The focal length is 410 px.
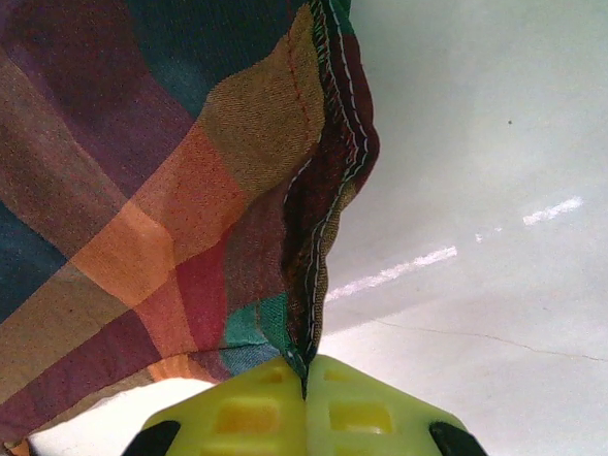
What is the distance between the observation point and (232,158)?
0.143 metres

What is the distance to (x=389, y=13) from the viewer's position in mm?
119

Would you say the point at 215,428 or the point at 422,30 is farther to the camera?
the point at 422,30

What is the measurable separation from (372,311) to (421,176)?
60 millimetres

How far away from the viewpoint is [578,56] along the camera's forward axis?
114 millimetres

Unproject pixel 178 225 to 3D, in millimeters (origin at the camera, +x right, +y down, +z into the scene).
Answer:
(-50, -1, 160)

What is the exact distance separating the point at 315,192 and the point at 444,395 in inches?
4.54

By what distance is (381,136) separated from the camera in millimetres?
135

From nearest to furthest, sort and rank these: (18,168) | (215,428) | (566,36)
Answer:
(215,428)
(566,36)
(18,168)

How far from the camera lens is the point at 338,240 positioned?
0.155 meters

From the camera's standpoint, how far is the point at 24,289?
0.193 metres

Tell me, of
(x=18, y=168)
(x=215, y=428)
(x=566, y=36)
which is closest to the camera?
(x=215, y=428)

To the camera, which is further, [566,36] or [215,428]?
[566,36]

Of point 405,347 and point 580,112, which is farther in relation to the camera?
point 405,347

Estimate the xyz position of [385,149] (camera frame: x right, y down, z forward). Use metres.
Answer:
(0.027, -0.026, 0.136)

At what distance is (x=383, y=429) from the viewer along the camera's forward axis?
2.78 inches

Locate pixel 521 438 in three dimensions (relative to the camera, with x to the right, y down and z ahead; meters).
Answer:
(0.099, 0.096, 0.183)

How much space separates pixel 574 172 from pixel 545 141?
0.014 metres

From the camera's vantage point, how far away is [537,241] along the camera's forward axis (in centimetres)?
14.0

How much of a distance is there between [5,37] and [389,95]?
134mm

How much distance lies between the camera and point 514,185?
0.438 ft

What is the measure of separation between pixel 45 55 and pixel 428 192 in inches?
5.61

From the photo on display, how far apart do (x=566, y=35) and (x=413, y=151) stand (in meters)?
0.051
